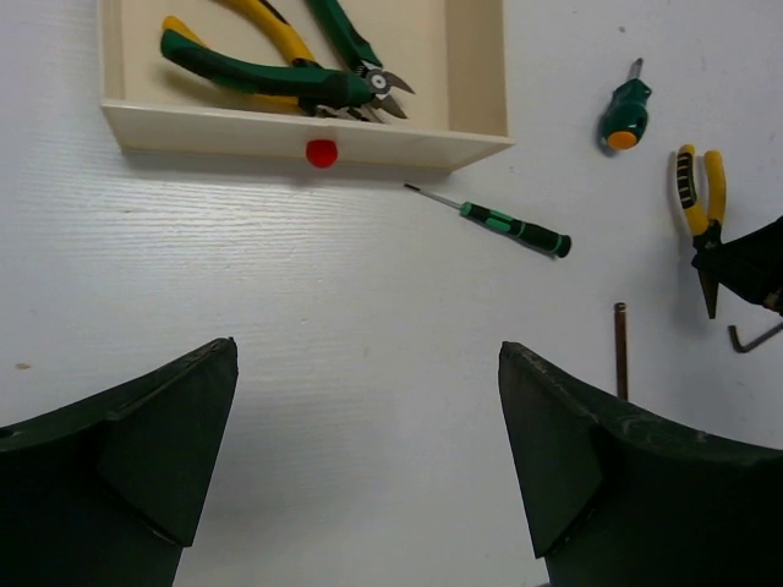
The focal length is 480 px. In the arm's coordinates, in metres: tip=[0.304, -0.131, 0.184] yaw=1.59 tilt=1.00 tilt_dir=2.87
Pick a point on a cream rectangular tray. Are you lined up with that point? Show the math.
Cream rectangular tray: pixel (294, 132)
Where the gripper would land, going straight down: (265, 338)
Gap right in the picture ~ 0.003 m
Gap up in the picture ~ 0.112 m
Picture right, in the arm's axes = (cos(yaw), sin(yaw)) = (cos(1.59), sin(1.59)) = (-0.019, 1.000)
Picture up, in the arm's axes = (-sin(yaw), cos(yaw)) = (-1.000, -0.019)
Move = gap right * picture right + gap up * picture up = 0.003 * (-0.019, 1.000) + 0.112 * (-1.000, -0.019) = (-0.112, 0.001) m
Goal = tip + move = (0.304, -0.131) + (-0.112, 0.001) = (0.192, -0.130) m
Distance to move = sqrt((-0.112)**2 + 0.001**2) = 0.112 m
Lined up (within 0.02 m)? 0.112 >= 0.02, so no
